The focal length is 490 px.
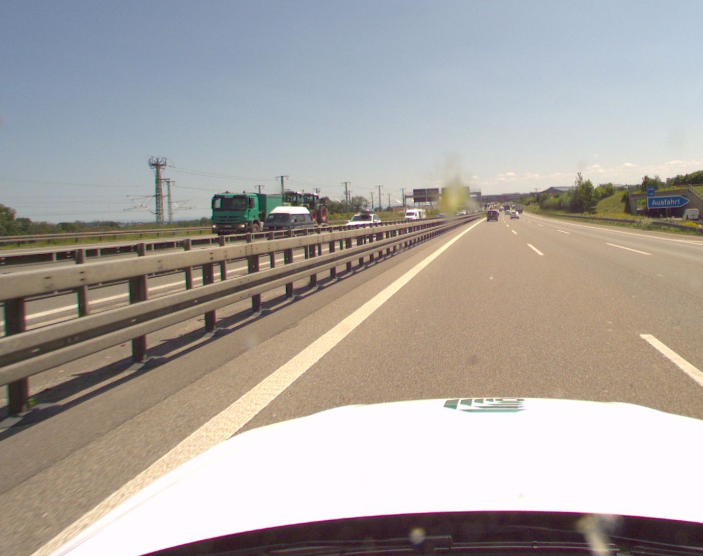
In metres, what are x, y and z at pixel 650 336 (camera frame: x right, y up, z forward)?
(3.51, -0.74, 5.34)

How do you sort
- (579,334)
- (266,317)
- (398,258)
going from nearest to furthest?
1. (579,334)
2. (266,317)
3. (398,258)

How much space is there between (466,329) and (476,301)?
2137 millimetres

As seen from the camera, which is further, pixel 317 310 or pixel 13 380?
pixel 317 310

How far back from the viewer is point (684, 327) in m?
5.61

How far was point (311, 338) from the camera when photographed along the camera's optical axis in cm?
649

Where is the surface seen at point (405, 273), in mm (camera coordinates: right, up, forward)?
(1417, 107, 12676)

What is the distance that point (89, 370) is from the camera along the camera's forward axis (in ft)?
19.7

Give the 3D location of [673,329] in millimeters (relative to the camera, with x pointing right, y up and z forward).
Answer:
(3998, -695, 5571)

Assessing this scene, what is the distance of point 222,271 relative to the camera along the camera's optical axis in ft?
41.5

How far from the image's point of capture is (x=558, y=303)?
25.3ft

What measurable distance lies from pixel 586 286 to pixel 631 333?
154 inches

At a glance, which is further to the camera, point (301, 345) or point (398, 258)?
point (398, 258)

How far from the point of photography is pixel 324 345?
6170 mm

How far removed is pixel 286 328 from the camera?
24.0 ft

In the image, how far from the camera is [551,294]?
8.50 metres

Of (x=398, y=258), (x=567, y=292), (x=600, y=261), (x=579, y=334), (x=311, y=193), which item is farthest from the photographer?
(x=311, y=193)

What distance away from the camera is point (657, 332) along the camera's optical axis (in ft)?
18.0

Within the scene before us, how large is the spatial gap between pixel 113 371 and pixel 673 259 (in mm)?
14052

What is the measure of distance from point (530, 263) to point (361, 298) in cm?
678

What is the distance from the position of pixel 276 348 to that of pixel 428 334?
1.77 metres

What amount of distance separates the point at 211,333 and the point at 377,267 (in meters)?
7.85
